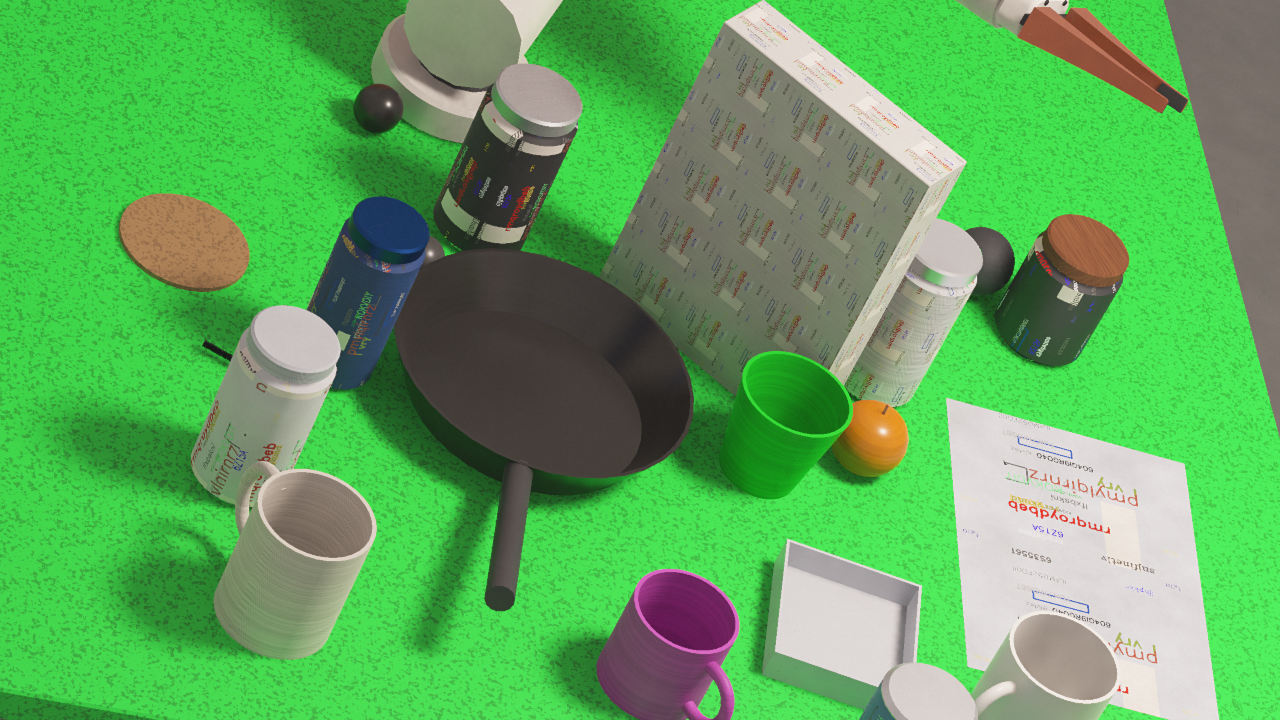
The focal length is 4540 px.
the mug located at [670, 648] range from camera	10.5 feet.
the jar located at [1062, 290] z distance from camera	12.0 feet.
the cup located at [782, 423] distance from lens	11.5 feet.
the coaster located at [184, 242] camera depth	11.2 feet.
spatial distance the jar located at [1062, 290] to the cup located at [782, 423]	1.0 feet.
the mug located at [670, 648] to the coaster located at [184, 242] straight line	1.7 feet.
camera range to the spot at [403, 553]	10.8 feet.
